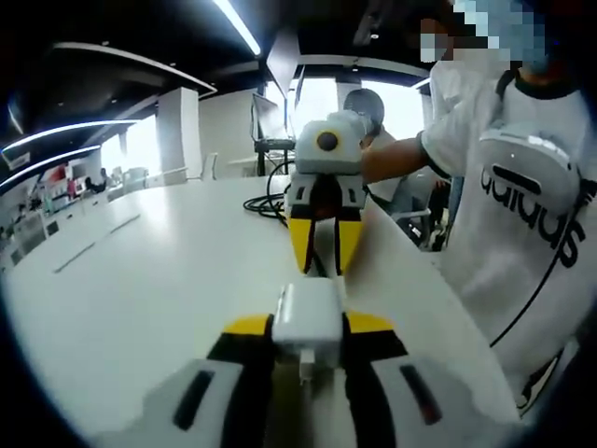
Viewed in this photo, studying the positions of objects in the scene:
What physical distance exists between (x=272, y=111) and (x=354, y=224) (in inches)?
39.85

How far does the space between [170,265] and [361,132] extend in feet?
0.959

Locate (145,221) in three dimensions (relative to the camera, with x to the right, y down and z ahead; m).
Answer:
(-0.358, -0.004, 0.344)

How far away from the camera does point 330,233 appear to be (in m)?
0.266

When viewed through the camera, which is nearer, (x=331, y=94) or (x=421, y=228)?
(x=421, y=228)

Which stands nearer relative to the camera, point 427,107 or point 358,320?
point 358,320

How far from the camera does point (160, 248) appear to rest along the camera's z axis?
9.11 inches

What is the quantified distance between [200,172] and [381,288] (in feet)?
16.670

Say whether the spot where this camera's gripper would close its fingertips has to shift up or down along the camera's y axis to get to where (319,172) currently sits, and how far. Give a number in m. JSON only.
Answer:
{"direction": "up", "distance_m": 0.113}

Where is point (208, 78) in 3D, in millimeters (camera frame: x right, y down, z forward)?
(-2272, -3478, 3373)

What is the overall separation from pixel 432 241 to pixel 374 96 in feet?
4.906

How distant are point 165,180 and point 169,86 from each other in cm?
249.1

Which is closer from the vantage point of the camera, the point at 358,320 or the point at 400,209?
the point at 358,320

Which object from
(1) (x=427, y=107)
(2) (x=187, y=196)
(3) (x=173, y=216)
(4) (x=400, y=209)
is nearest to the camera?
(3) (x=173, y=216)

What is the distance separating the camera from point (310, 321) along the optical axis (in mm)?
87

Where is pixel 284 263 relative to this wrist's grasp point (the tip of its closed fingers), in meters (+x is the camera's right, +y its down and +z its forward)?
(-0.016, -0.008, 0.078)

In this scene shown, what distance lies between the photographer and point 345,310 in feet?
0.451

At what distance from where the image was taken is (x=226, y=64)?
9.676 ft

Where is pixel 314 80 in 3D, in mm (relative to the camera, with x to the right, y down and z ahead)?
(307, -3630, 4049)

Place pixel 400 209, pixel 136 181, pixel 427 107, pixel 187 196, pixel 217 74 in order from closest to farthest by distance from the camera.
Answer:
pixel 187 196, pixel 400 209, pixel 136 181, pixel 217 74, pixel 427 107

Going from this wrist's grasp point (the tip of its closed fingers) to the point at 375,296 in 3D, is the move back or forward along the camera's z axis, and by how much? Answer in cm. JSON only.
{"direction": "forward", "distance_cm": 2.4}

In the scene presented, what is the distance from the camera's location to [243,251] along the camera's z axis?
228mm

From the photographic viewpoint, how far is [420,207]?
0.917 meters

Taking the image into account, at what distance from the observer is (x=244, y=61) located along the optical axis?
2.968 meters

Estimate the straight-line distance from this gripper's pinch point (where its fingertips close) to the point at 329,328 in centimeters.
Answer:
4.4

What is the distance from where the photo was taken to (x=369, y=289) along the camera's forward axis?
157 mm

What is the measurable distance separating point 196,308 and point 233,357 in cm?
9.4
